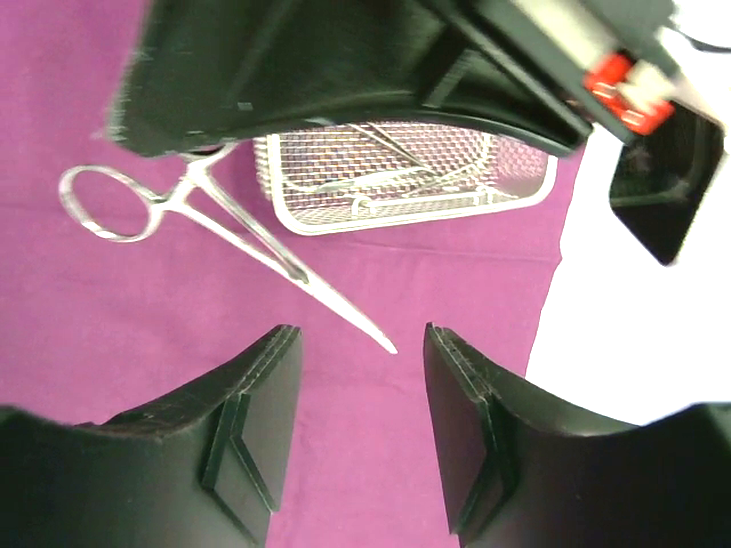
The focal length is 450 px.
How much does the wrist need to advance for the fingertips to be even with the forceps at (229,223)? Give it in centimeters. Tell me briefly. Something like 16.0 cm.
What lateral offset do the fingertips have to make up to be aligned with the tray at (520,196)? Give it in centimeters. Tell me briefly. Roughly 13.8 cm to the right.
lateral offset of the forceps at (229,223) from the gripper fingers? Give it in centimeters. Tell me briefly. My estimate is 9.6 cm to the left.
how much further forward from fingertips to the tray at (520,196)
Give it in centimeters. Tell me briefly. 21.8 cm forward.
